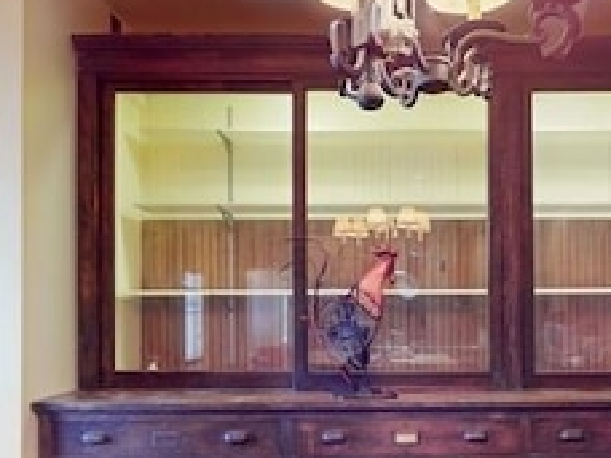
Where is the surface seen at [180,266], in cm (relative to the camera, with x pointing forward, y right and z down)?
(347, -50, 16)

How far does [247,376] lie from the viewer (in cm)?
323

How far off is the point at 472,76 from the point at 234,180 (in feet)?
6.33

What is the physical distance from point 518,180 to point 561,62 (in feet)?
1.58

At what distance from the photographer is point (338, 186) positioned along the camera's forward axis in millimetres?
3411

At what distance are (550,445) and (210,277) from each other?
5.00ft

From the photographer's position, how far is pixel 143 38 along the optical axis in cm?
327

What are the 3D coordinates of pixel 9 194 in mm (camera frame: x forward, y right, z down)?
(2864, -959, -104)

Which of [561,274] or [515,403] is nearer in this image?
[515,403]

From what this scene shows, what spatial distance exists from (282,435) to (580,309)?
1352 millimetres

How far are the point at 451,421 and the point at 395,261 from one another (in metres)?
0.78

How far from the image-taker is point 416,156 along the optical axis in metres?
3.47

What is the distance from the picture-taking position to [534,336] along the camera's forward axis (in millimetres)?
3110

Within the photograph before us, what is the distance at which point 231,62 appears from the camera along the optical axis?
3.28 metres

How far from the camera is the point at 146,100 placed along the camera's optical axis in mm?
3483

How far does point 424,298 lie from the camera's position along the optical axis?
336 centimetres

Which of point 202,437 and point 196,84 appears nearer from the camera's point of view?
point 202,437

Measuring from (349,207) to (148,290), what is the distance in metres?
0.88

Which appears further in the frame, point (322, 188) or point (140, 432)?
point (322, 188)

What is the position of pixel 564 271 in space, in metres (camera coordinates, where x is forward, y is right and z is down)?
(3.33, 1.07, 0.18)

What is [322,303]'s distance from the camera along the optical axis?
3.24 meters
